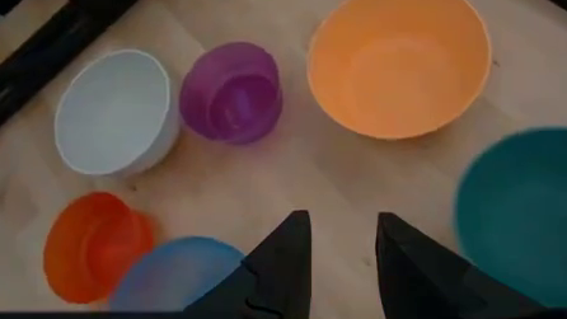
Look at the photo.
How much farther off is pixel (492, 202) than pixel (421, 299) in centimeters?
It's 28.5 cm deeper.

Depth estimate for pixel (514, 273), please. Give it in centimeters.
Its depth is about 34.4 cm.

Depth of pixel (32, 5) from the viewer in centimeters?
It's 66.6 cm away.

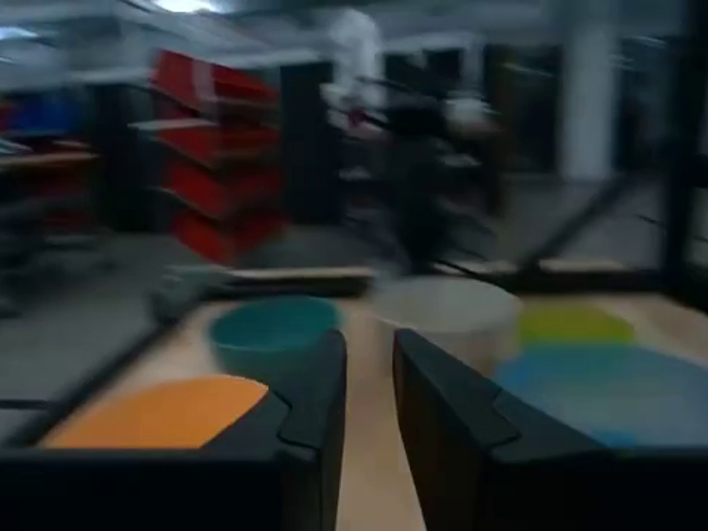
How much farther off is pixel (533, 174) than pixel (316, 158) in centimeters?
It's 100.2 cm deeper.

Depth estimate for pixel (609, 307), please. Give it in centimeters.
Its depth is about 68.1 cm.

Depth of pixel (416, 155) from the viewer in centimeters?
It's 60.5 cm away.

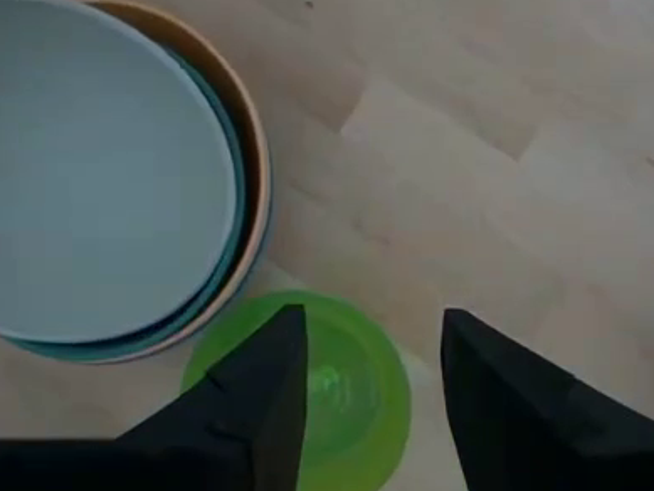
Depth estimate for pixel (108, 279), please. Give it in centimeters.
Its depth is about 22.3 cm.

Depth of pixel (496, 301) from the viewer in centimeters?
It's 32.2 cm away.

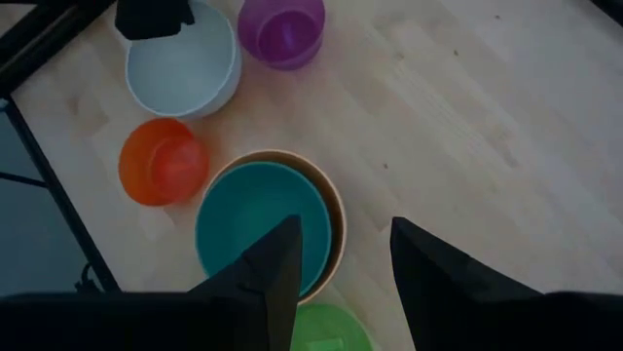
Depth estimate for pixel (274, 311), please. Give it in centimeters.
Its depth is about 6.6 cm.

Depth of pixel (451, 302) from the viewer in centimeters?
It's 6.5 cm away.

